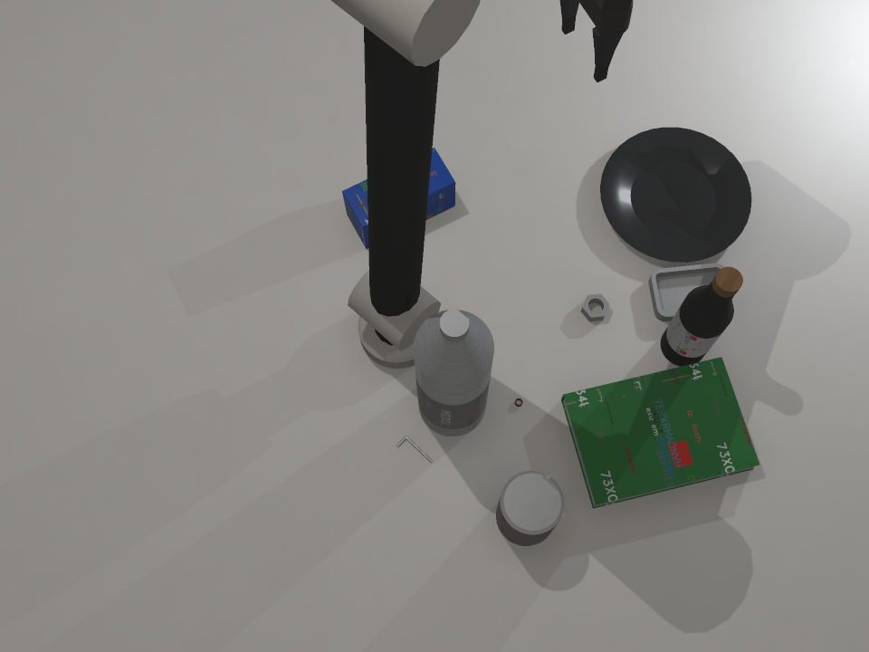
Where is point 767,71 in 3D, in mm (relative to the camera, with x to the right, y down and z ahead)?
(487, -373, 1475)

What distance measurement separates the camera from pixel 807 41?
149.2cm

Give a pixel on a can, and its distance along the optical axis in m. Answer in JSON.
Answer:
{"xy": [529, 508], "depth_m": 1.155}

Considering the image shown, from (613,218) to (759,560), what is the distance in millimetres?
482

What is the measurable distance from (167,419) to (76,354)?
0.157 meters

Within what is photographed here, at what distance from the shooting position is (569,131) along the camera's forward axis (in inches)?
56.88

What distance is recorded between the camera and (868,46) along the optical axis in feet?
4.881

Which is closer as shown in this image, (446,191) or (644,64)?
(446,191)

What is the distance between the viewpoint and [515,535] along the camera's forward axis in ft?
3.896

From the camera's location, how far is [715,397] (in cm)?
128.2

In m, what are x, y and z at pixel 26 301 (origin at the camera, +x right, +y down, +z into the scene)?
(-0.553, -0.034, 1.365)

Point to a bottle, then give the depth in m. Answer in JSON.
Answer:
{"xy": [453, 370], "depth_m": 1.062}

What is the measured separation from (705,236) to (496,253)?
0.287 meters

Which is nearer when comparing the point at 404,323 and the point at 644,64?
the point at 404,323

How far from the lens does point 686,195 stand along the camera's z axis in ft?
4.608

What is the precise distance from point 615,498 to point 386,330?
34.9cm

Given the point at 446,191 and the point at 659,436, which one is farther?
the point at 446,191

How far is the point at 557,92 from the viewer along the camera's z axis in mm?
1466

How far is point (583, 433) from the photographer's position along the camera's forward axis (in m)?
1.269
